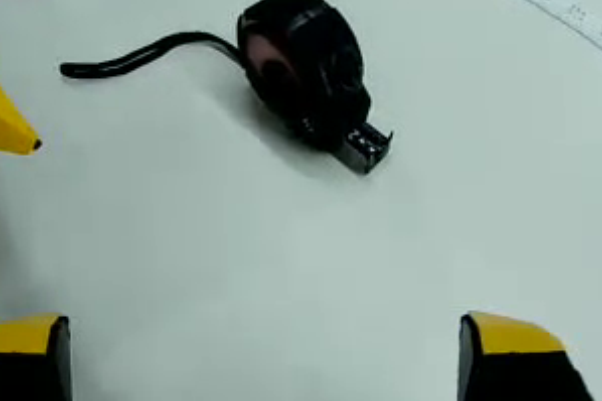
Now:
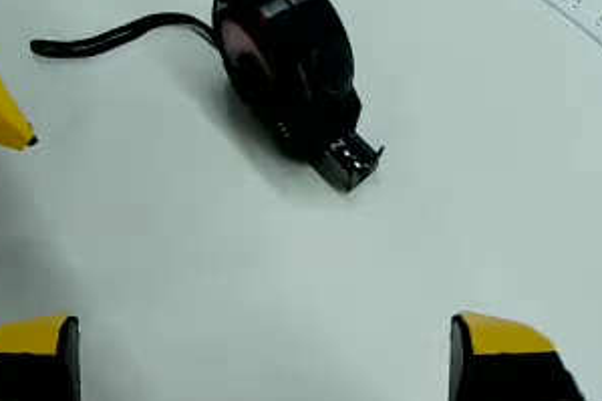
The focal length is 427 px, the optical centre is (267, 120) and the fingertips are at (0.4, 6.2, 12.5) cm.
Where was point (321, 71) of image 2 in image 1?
[339, 72]
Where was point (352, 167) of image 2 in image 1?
[367, 151]
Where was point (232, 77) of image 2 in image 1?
[255, 85]
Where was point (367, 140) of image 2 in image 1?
[378, 128]
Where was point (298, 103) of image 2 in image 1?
[321, 101]
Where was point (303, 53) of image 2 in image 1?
[323, 58]
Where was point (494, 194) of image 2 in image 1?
[489, 169]
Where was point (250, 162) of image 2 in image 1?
[277, 157]
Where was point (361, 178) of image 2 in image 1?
[376, 161]
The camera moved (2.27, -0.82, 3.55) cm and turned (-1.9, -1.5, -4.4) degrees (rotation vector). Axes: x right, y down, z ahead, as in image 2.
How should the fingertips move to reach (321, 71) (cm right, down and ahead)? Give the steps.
Match in image 1: (339, 72)
Lens distortion: small
Without the rotation = (339, 72) rotated by (1.9, 1.5, 4.4) degrees = (355, 64)
Parallax in x = 355 - 321 = 34 px
Pixels from centre = 355 - 267 = 88 px
Depth = (focal length · move right - pixels from centre · move ahead) / parallax = (427 · 2.27 - 88 · 3.55) / 34 = (969.29 - 312.4) / 34 = 656.89 / 34 = 19.3 cm
Right of the camera = (x - centre x) · depth / focal length = (321 - 267) · 19.3 / 427 = 2.4 cm
Down from the camera = (y - centre y) · depth / focal length = (71 - 120) · 19.3 / 427 = -2.2 cm
Offset = (right, down, depth) - fingertips = (2.4, -2.2, 19.3) - (0.4, 6.2, 12.5) = (2.0, -8.4, 6.8) cm
Between the fingers? no
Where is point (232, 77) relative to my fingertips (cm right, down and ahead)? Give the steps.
Match in image 1: (255, 85)
Lens distortion: small
Without the rotation = (255, 85) rotated by (1.9, 1.5, 4.4) degrees = (269, 70)
Parallax in x = 269 - 232 = 37 px
Pixels from centre = 269 - 267 = 2 px
Depth = (focal length · move right - pixels from centre · move ahead) / parallax = (427 · 2.27 - 2 · 3.55) / 37 = (969.29 - 7.1) / 37 = 962.19 / 37 = 26.0 cm
Right of the camera = (x - centre x) · depth / focal length = (232 - 267) · 26.0 / 427 = -2.1 cm
Down from the camera = (y - centre y) · depth / focal length = (77 - 120) · 26.0 / 427 = -2.6 cm
Offset = (right, down, depth) - fingertips = (-2.1, -2.6, 26.0) - (0.4, 6.2, 12.5) = (-2.5, -8.8, 13.5) cm
Between the fingers? no
